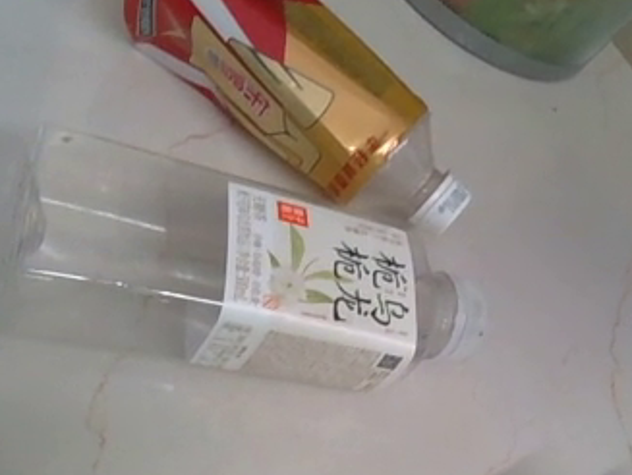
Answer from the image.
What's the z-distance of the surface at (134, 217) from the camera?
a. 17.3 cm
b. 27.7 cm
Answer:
b
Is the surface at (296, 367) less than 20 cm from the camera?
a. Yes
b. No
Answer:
b
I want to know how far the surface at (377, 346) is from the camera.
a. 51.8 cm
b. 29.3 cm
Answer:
b
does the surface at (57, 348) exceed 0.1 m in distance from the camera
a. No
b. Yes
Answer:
b
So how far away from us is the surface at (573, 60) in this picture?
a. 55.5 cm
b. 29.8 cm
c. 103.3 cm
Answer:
a
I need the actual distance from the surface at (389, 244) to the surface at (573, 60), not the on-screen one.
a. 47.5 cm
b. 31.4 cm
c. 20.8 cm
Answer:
b
